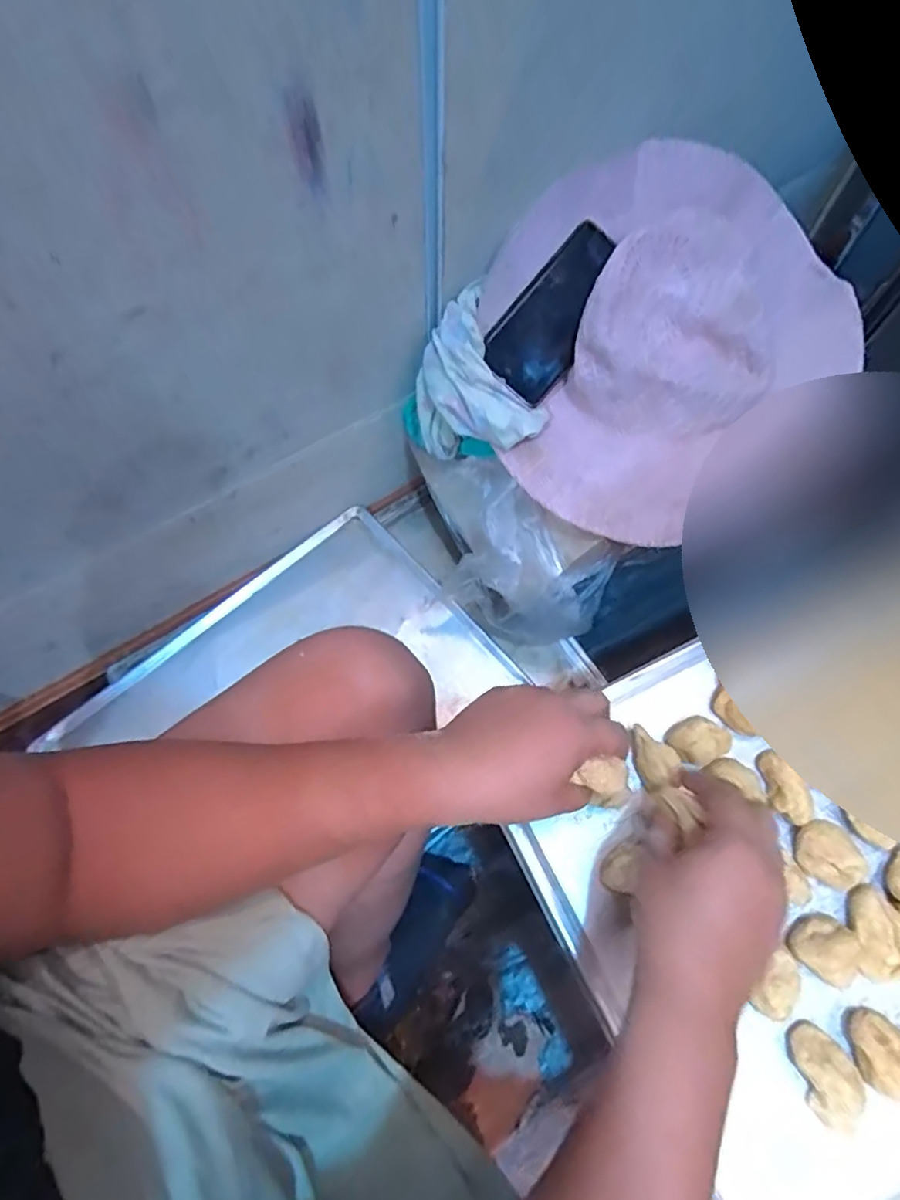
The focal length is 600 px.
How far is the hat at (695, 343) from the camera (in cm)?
54.2
